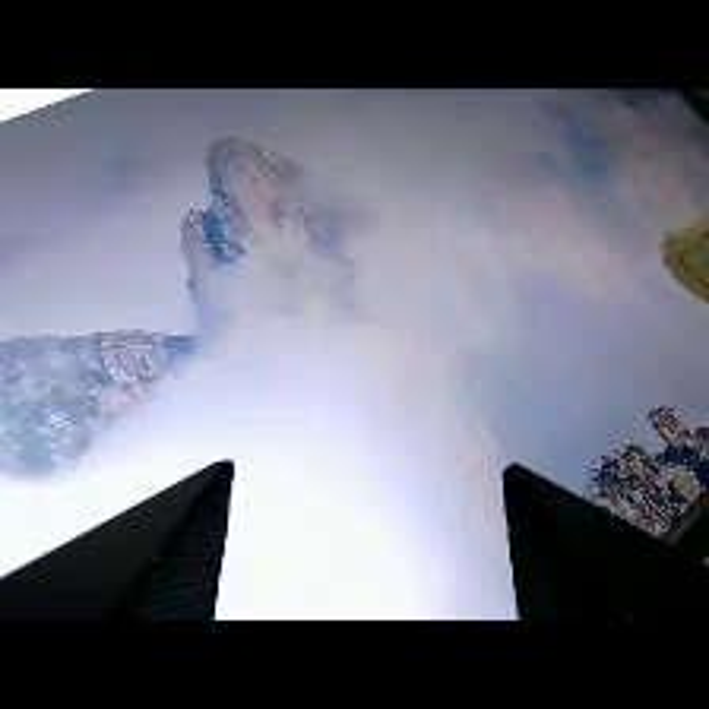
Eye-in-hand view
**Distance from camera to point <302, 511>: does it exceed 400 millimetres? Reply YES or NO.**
YES

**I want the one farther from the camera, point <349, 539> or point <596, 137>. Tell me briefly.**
Point <596, 137>, I'd say.

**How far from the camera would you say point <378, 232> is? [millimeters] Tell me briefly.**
Estimated at 779 millimetres.

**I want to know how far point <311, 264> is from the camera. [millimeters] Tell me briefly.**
The camera is 731 millimetres from point <311, 264>.

